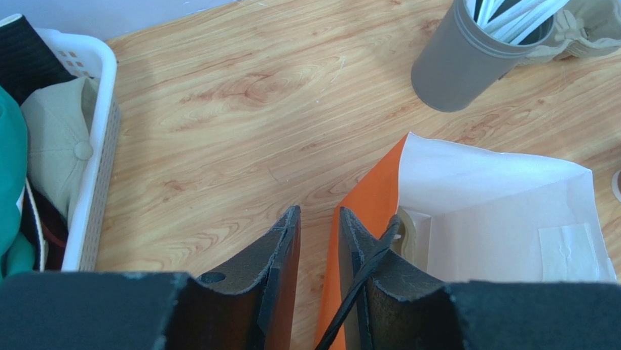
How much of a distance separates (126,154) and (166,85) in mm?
109

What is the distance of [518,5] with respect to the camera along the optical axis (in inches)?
14.08

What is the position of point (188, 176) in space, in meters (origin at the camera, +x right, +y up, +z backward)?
(-0.159, -0.002, -0.433)

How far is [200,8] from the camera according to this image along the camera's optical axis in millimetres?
492

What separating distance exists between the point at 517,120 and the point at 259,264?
535mm

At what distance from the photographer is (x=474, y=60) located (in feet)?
1.221

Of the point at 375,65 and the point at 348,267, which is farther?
the point at 375,65

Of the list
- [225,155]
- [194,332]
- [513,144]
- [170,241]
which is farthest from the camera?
[513,144]

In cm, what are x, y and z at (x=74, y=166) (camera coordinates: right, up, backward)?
(-21.4, 0.7, -30.3)

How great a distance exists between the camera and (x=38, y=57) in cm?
33.9

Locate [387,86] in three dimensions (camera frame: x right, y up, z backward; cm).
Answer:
(11.4, 13.2, -48.8)

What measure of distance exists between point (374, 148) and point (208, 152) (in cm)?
22.7

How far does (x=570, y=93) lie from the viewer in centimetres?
51.0

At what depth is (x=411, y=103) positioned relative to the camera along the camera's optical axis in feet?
1.589

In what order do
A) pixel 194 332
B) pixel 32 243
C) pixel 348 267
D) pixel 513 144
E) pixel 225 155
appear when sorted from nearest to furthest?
1. pixel 194 332
2. pixel 348 267
3. pixel 32 243
4. pixel 225 155
5. pixel 513 144

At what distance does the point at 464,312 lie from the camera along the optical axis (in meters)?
0.030

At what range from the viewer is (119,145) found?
17.21 inches

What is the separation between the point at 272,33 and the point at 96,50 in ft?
0.778

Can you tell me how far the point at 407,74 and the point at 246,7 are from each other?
268 mm

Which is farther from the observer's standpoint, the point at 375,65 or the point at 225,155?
the point at 375,65

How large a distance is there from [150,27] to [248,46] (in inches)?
5.68

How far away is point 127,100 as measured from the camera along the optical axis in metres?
0.453
